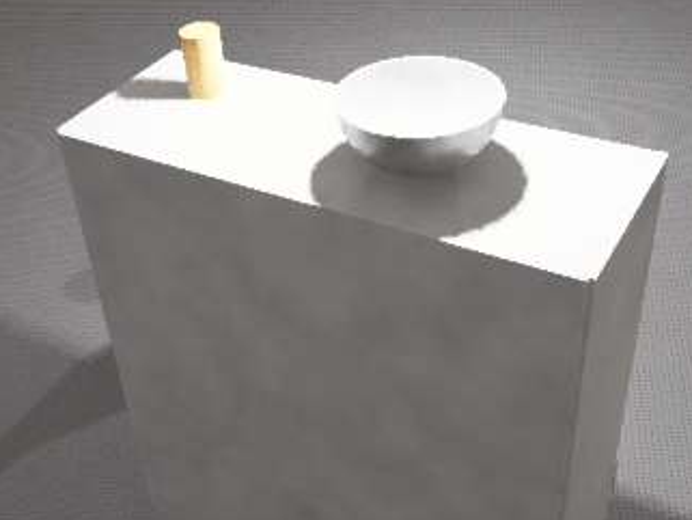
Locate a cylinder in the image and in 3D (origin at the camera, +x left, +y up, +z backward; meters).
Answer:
(203, 61), at (0.126, 0.175, -0.851)

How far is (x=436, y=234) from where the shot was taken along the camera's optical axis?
0.694 metres

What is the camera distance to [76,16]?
97.17 inches

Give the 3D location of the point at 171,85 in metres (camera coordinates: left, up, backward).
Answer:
(0.164, 0.164, -0.902)

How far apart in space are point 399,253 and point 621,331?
207 millimetres

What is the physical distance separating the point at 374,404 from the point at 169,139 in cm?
28.5

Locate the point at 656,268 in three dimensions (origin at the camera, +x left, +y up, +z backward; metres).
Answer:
(-0.478, -0.013, -1.535)

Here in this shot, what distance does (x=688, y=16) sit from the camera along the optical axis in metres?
2.253

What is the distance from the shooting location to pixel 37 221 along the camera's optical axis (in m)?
1.725

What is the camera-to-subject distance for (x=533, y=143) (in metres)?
0.784

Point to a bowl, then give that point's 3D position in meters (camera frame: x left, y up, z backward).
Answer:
[419, 111], at (-0.060, 0.123, -0.804)

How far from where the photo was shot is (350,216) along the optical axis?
71.9cm

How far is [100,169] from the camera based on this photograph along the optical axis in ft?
2.751

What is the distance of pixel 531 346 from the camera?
70.1cm
